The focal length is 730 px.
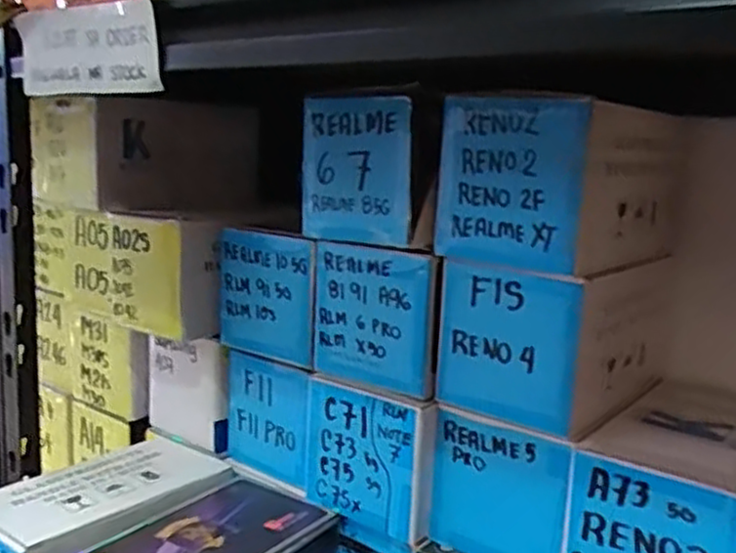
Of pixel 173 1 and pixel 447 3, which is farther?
pixel 173 1

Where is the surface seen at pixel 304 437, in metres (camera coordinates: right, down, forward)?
(-0.048, 0.119, 0.544)

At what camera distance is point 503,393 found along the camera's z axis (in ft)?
1.460

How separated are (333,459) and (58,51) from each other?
327 mm

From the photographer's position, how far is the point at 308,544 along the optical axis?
49.0 cm

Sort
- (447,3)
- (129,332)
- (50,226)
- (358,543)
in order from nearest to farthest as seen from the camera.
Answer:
(447,3), (358,543), (129,332), (50,226)

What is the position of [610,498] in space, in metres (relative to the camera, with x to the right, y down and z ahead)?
(0.134, 0.123, 0.404)

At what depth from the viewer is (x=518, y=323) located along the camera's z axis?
0.436 metres

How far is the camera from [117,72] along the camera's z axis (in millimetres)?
428

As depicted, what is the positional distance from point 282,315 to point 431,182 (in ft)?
0.549

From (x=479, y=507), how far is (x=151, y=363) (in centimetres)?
32.0

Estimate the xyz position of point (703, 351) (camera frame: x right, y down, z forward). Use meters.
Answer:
(0.239, 0.053, 0.522)

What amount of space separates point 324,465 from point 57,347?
0.379 metres

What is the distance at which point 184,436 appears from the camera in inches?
25.26

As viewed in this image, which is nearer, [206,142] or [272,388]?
[272,388]

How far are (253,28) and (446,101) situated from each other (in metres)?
0.132

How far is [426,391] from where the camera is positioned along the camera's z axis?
18.70 inches

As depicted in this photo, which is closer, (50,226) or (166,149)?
(166,149)

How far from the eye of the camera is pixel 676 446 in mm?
417

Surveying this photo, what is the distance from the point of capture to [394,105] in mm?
450

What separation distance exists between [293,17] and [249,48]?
34 mm

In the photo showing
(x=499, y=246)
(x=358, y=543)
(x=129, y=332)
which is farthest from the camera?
(x=129, y=332)

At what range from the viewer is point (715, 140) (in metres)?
0.486
